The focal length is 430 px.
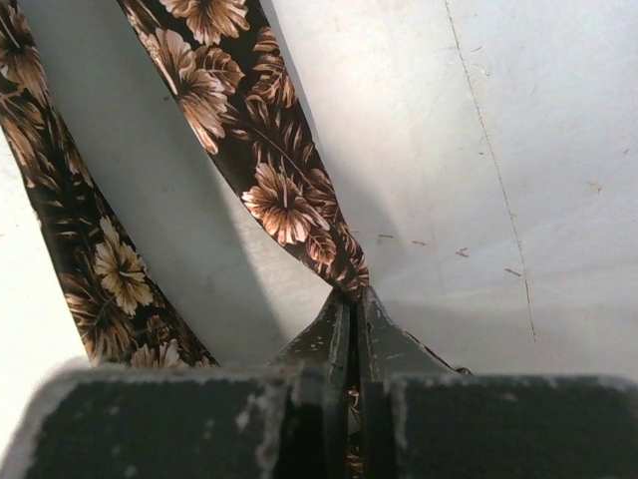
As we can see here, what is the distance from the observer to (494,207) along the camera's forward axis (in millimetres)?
135

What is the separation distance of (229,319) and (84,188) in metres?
0.06

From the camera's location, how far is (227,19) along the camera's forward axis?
0.378 ft

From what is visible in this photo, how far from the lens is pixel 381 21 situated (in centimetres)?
11.9

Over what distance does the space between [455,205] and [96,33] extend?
4.66 inches

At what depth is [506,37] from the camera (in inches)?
4.61

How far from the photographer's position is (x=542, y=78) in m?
0.12

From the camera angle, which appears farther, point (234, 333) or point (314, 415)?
point (234, 333)

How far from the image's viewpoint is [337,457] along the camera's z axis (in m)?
0.06

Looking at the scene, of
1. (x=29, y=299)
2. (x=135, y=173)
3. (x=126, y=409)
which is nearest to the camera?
(x=126, y=409)

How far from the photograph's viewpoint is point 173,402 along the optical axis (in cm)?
3.4

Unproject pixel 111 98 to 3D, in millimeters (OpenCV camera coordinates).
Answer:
(-62, -42, 134)

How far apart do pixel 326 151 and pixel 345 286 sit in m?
0.04

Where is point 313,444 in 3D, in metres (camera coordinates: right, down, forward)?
(-0.001, 0.025, 0.053)

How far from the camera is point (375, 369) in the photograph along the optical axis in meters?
0.07

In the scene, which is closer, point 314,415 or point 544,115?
point 314,415
